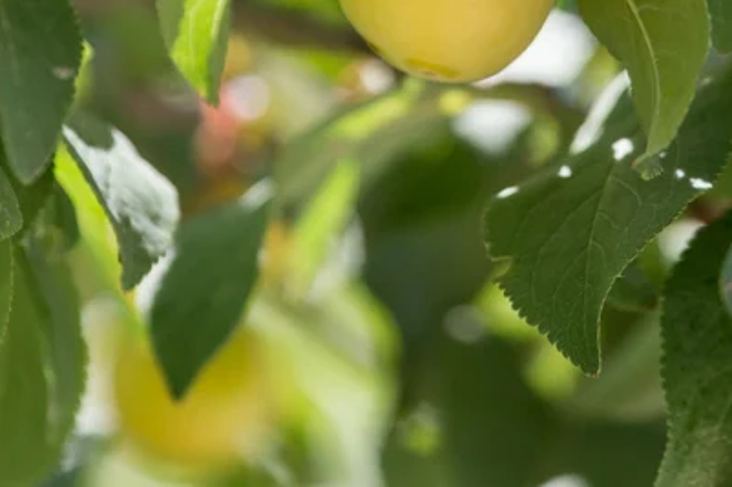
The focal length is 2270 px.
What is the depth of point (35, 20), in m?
0.265
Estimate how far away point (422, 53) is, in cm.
29.3
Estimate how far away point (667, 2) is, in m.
0.282
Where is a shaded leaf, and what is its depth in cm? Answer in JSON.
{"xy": [601, 212], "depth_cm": 29.6}
